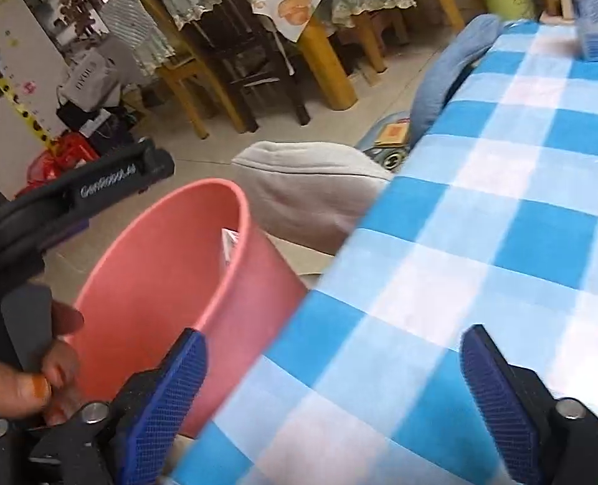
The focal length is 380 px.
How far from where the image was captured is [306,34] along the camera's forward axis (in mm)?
1203

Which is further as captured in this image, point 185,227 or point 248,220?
point 185,227

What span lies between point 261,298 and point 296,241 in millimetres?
207

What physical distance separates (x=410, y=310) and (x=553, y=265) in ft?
0.290

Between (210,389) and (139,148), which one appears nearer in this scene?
(139,148)

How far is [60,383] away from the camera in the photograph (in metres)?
0.133

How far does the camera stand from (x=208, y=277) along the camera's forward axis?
0.399 meters

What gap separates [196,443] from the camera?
225 millimetres

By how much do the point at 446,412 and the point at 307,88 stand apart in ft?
5.792

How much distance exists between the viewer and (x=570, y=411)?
0.064 metres

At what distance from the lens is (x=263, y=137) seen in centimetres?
159.9

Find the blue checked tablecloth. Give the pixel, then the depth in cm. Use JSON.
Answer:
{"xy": [553, 206], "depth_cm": 20.5}

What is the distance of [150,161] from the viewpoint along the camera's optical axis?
0.152 metres

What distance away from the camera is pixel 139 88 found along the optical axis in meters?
3.047

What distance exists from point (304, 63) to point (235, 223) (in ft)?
4.044

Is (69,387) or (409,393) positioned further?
(409,393)

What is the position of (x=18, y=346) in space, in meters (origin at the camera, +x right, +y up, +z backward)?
(-0.118, -0.043, -0.124)

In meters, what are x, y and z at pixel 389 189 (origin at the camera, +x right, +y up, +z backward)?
(0.070, 0.042, -0.292)
